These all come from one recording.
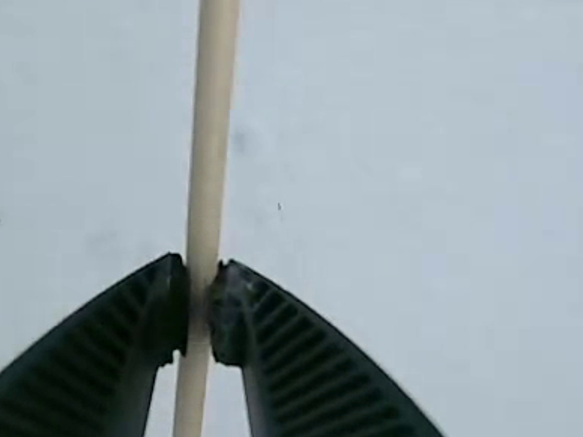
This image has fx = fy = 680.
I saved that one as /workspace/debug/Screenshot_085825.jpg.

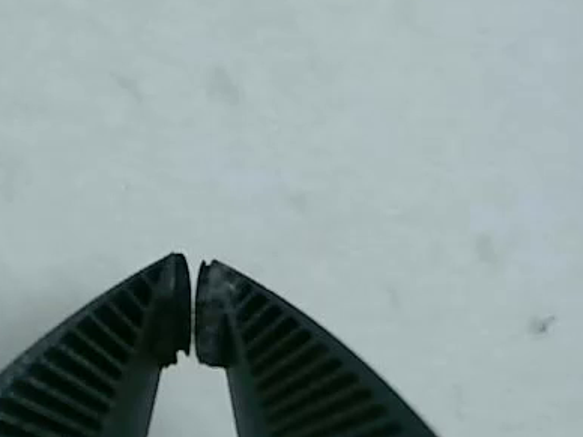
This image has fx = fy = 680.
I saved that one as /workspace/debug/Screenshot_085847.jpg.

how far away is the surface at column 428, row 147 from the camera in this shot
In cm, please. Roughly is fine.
18 cm
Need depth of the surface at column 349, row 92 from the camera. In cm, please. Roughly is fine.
18 cm
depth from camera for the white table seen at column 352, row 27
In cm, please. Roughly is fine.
18 cm
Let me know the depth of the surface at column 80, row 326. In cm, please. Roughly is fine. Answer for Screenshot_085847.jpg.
11 cm
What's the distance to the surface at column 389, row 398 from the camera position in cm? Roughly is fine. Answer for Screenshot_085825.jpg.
10 cm
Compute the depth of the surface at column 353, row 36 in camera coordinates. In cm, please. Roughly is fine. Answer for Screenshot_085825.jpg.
29 cm
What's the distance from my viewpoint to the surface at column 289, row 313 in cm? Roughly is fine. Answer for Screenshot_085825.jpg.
11 cm
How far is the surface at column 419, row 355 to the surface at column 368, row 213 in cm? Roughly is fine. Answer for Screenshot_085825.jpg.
8 cm
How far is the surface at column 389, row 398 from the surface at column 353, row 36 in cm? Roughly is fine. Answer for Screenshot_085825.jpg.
22 cm
